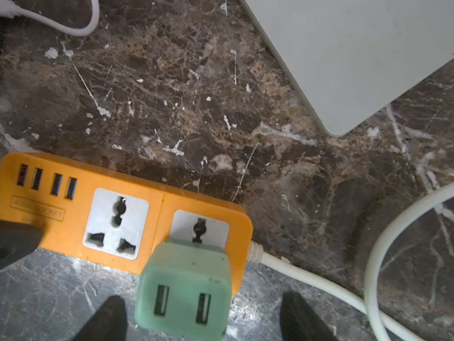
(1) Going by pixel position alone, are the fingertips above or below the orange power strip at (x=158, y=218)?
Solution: below
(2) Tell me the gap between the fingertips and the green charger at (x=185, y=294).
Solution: 2.0 centimetres
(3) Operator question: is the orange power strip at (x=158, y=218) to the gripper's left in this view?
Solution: yep
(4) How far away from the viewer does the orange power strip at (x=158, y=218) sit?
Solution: 15.7 centimetres
